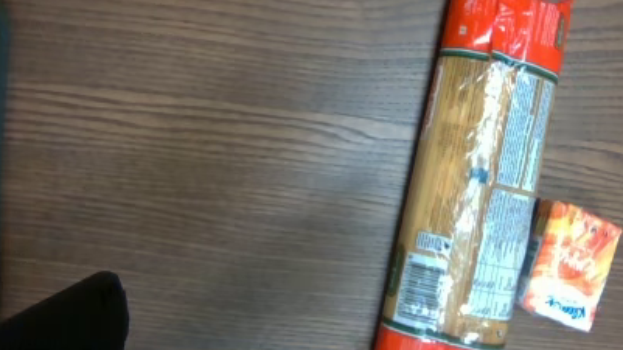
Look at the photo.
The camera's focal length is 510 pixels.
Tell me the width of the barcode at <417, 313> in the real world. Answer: About 2.5 cm
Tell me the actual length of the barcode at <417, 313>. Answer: About 4.3 cm
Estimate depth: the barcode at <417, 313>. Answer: About 31.5 cm
